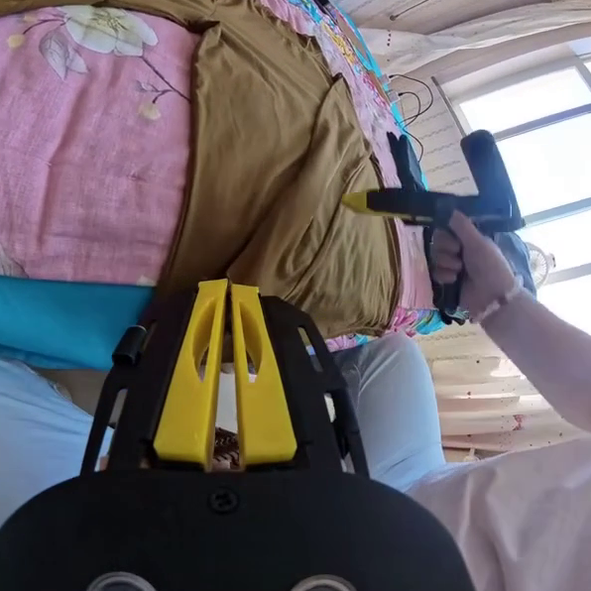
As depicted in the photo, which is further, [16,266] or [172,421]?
[16,266]

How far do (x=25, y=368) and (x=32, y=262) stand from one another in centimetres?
9.9

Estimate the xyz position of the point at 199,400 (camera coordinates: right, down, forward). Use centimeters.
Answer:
(-2.5, 2.9, 6.9)

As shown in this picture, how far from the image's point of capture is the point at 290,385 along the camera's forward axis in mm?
79

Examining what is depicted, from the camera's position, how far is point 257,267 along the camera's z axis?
0.230 metres

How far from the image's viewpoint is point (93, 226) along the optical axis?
13.9 centimetres

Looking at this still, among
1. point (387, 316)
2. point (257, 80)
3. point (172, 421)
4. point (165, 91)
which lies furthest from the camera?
point (387, 316)

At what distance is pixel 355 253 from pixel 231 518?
38.7 centimetres

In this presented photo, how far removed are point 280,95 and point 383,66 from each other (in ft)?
6.901

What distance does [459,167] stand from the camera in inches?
65.22

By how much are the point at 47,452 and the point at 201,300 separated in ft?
0.443

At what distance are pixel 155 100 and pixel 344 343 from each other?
1.497 feet

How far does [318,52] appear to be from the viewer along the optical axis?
498mm

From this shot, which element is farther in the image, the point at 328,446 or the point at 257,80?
the point at 257,80

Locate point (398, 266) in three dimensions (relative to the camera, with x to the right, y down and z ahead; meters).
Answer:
(0.206, -0.056, 0.544)

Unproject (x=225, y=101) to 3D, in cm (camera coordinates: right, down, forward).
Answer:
(-6.2, -19.7, 23.6)

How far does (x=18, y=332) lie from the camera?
0.118 m

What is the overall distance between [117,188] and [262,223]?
0.423 feet

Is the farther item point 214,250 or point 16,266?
point 214,250

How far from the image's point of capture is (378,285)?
1.567 feet

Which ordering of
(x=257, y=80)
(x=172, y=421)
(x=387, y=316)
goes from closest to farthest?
(x=172, y=421), (x=257, y=80), (x=387, y=316)

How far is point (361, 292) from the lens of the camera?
42.4 centimetres

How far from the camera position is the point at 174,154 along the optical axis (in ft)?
0.592
